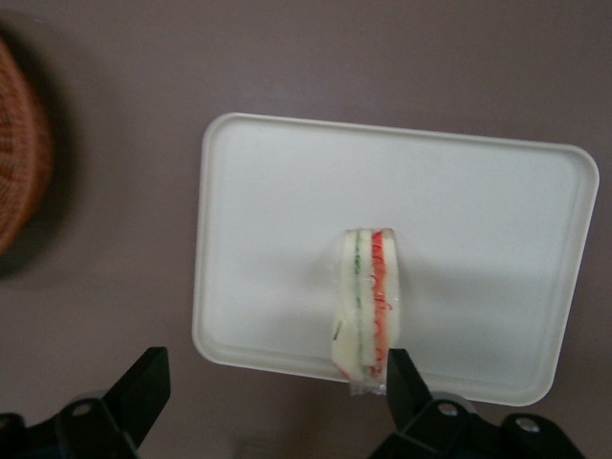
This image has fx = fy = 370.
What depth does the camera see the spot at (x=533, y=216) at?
14.2 inches.
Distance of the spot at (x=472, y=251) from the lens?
14.6 inches.
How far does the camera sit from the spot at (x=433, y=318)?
15.2 inches.
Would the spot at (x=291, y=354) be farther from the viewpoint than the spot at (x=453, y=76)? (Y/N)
Y.
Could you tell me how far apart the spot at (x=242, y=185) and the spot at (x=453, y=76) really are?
9.1 inches.
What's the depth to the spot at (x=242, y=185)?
15.0 inches.
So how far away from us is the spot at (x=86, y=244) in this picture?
16.1 inches.
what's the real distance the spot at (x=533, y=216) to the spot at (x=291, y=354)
11.2 inches.
